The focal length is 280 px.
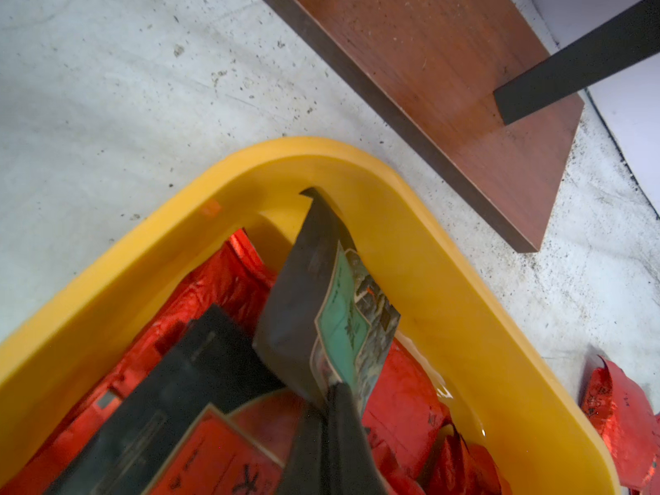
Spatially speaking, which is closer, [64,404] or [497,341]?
[64,404]

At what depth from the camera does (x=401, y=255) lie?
0.395ft

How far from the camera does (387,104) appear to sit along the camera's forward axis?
166 mm

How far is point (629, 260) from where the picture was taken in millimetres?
294

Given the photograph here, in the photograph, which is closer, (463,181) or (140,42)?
(140,42)

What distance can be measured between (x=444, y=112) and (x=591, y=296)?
0.224 meters

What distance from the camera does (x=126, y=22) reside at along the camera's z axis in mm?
123

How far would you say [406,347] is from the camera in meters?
0.159

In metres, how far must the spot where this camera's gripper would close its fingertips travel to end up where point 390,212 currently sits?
0.066

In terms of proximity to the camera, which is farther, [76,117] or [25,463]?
[76,117]

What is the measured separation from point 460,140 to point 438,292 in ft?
0.364

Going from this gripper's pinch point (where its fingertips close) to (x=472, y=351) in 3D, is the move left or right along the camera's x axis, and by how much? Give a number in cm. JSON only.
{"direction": "right", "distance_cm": 7.1}

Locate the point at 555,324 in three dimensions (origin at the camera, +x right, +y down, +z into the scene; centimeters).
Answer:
(18.9, 6.0, 23.7)

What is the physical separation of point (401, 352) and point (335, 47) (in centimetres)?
15.8

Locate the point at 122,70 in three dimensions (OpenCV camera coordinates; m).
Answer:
(-0.093, -0.074, 0.122)

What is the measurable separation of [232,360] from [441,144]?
164 mm

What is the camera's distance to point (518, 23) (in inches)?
8.51

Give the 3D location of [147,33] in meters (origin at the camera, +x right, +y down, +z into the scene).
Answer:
(-0.085, -0.093, 0.126)

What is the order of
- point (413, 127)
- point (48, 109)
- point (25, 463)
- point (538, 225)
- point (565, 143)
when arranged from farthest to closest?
point (565, 143) > point (538, 225) > point (413, 127) > point (48, 109) > point (25, 463)

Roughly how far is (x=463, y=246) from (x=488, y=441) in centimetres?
12.0

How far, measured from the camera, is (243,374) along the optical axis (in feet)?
0.298

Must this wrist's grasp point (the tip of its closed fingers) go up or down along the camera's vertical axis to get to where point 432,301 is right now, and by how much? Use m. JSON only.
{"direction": "up", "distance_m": 0.025}

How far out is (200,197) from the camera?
71 mm

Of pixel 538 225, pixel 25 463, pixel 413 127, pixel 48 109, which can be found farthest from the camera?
pixel 538 225

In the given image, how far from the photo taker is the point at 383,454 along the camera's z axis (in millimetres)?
124

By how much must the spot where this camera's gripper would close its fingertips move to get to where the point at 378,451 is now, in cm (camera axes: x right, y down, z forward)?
(2.2, 3.5, 2.8)

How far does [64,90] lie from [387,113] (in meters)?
0.159
